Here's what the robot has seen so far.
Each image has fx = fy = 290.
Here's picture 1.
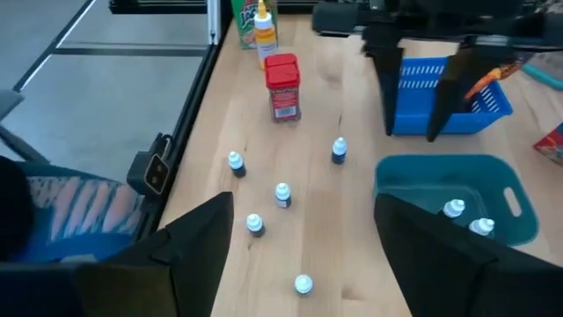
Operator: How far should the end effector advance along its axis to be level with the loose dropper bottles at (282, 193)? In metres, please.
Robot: about 0.212 m
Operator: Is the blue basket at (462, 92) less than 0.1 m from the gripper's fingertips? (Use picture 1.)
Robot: no
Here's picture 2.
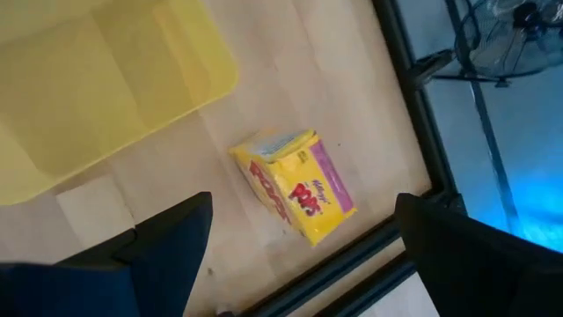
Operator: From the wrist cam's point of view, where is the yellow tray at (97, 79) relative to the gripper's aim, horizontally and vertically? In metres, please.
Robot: left by 0.171 m, then up by 0.032 m
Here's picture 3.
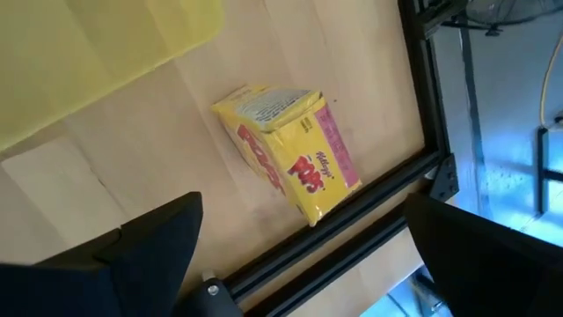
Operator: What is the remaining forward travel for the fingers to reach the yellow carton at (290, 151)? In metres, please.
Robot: about 0.049 m
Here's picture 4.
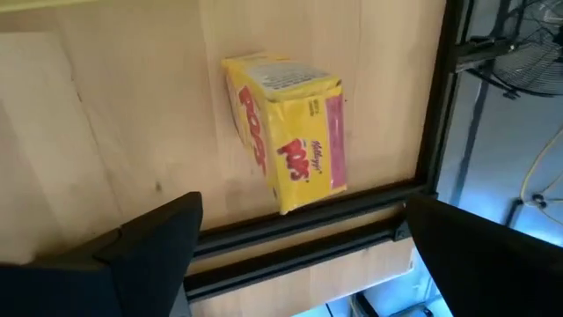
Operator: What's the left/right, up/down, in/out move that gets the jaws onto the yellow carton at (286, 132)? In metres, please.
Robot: left by 0.007 m, then up by 0.018 m, then forward by 0.040 m
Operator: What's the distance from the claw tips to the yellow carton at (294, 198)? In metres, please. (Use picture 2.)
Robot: about 0.077 m
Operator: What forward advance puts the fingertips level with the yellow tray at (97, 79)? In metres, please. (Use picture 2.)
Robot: about 0.161 m
